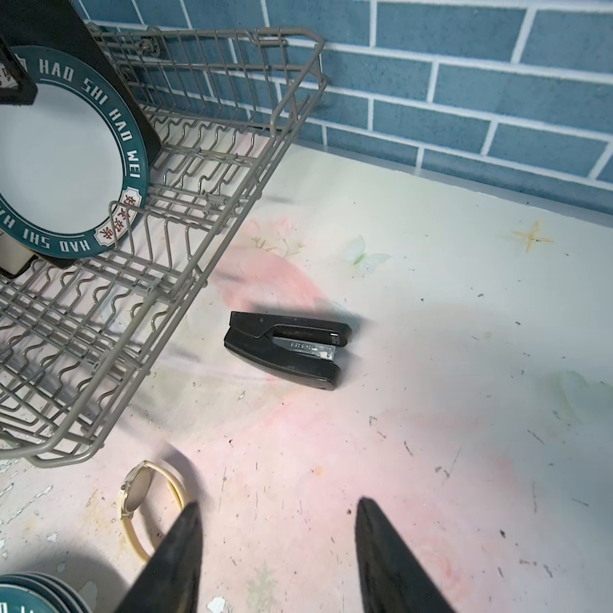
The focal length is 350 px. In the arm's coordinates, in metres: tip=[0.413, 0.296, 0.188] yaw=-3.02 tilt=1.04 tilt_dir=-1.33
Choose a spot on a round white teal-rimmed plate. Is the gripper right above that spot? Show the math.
Round white teal-rimmed plate: pixel (51, 154)
Going straight down, the gripper lands at: (321, 536)
Error right in the picture ≈ -0.234 m
Error up in the picture ≈ 0.297 m
Picture right, in the arm's axes = (cos(yaw), sin(yaw)) = (cos(-3.02), sin(-3.02)) = (-0.993, -0.121)
Picture up, in the arm's axes = (-sin(yaw), cos(yaw)) = (0.121, -0.993)
Move = error right × picture right + error up × picture up = -0.234 × (-0.993, -0.121) + 0.297 × (0.121, -0.993) = (0.268, -0.267) m
Goal = tip + move = (0.413, 0.296) + (0.268, -0.267) = (0.681, 0.029) m
Length of the move = √(0.268² + (-0.267)²) = 0.378 m
Lined up (within 0.02 m)? 0.378 ≥ 0.02, so no
